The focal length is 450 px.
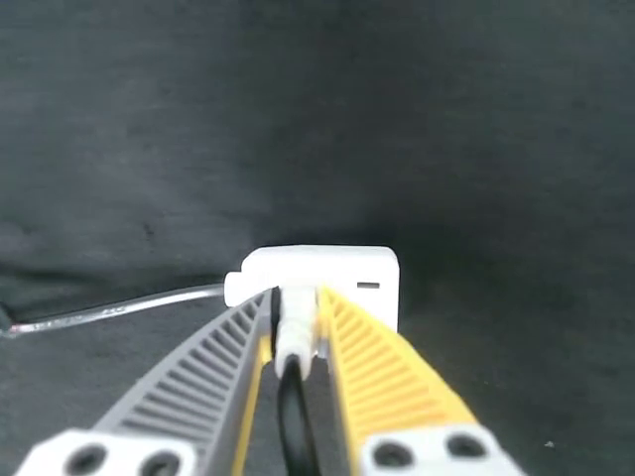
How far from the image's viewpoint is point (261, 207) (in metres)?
0.157

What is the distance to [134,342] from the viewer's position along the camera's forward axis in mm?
172

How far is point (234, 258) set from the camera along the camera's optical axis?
0.161 m

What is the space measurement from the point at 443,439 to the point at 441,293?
85 millimetres

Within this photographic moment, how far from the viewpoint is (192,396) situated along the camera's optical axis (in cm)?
8.7

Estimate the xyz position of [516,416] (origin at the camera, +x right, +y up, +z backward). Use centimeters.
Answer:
(7.4, -6.5, -16.0)

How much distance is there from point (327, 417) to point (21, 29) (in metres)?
0.176

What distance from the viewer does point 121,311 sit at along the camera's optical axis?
0.558ft

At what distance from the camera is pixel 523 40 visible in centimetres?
13.9

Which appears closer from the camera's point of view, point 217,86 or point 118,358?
point 217,86

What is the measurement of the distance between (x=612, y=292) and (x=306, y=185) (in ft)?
0.354

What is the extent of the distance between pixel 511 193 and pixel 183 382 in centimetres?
11.6

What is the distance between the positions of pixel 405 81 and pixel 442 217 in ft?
0.150

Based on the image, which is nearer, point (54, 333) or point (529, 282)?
point (529, 282)

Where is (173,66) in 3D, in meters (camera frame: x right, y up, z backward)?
(-0.045, 0.056, -0.153)

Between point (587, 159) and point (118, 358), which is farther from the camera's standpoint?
point (118, 358)

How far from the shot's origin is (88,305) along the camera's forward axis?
17.2 cm

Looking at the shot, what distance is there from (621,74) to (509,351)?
0.095 metres

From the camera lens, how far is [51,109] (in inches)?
6.32

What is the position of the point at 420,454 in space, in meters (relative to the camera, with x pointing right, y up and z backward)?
(0.018, -0.035, -0.072)

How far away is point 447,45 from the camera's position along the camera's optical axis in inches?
5.57
